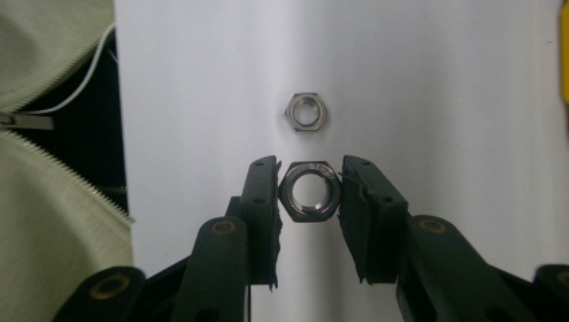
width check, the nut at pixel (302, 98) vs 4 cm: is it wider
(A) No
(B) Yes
(A) No

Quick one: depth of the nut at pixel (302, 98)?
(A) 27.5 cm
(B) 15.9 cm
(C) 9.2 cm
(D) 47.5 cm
(B) 15.9 cm

